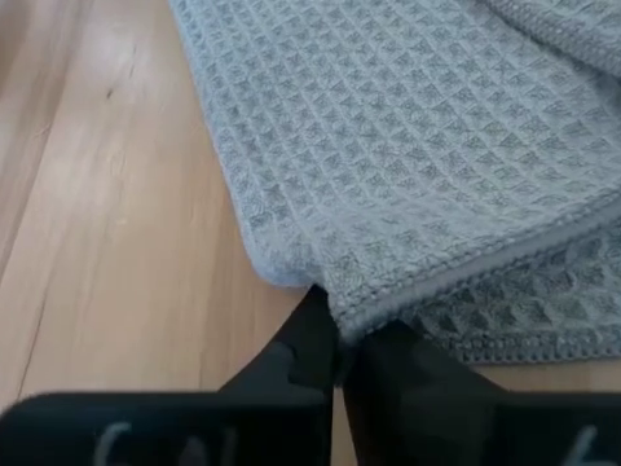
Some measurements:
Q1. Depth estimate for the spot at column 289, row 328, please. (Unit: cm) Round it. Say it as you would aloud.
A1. eight centimetres

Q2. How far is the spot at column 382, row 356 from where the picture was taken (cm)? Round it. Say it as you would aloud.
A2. seven centimetres

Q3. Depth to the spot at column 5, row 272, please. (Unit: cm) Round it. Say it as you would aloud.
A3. fourteen centimetres

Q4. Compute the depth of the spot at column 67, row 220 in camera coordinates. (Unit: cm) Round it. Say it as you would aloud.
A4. fourteen centimetres

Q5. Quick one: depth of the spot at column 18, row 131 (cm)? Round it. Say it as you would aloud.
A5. seventeen centimetres

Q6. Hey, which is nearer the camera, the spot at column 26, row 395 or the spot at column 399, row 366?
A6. the spot at column 399, row 366

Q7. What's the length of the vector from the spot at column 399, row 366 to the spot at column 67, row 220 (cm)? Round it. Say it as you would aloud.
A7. thirteen centimetres

